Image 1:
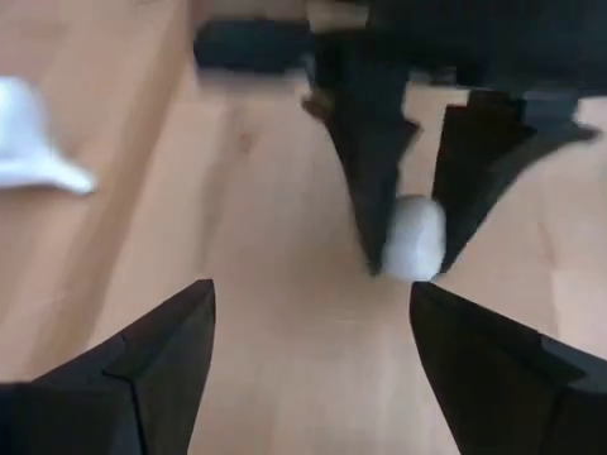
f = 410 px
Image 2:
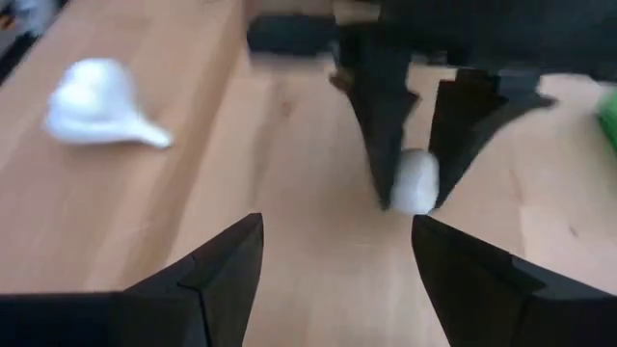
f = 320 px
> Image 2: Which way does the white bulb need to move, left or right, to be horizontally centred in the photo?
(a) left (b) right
a
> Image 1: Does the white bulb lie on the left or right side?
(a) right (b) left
a
